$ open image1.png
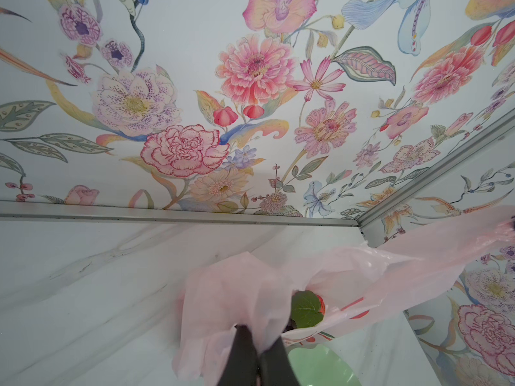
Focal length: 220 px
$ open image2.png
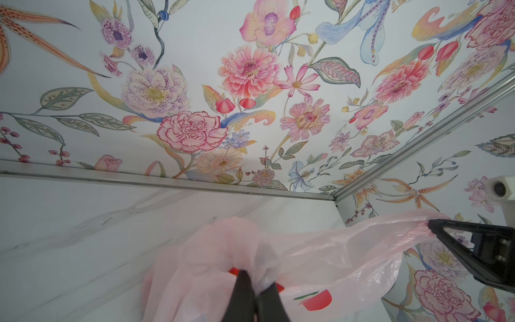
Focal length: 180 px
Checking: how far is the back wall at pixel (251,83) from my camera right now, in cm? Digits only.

38.5

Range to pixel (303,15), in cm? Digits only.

31.1

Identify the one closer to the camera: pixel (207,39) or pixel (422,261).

pixel (207,39)

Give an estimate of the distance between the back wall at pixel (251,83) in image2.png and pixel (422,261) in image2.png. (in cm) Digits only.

80.7

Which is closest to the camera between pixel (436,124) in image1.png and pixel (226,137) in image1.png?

pixel (226,137) in image1.png

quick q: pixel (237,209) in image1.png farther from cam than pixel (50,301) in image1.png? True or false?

True.

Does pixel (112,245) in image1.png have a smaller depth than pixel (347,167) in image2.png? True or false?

True.

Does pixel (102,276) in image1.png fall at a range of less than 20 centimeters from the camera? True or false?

False.

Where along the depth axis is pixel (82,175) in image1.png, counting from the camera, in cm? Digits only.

39.3

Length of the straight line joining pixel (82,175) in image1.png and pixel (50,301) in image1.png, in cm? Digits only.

19.4

